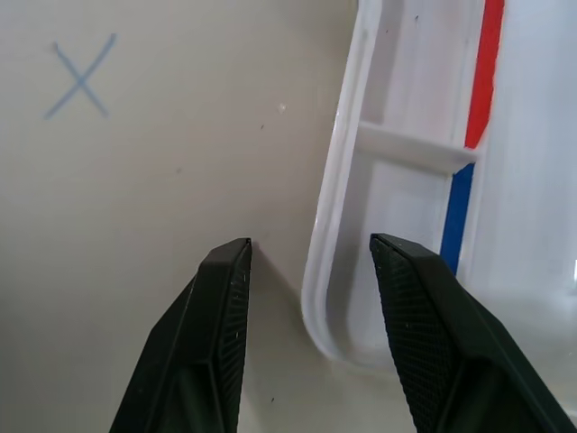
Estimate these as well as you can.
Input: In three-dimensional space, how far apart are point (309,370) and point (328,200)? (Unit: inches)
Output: It comes to 1.8 inches.
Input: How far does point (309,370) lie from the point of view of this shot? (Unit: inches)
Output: Its depth is about 3.7 inches.
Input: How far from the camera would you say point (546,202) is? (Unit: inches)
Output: I'd say 4.1 inches.
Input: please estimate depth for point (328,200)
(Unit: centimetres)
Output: I'd estimate 9.5 centimetres.
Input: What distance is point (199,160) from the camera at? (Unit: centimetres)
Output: 10.8 centimetres, roughly.
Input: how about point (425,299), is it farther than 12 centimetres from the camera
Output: no
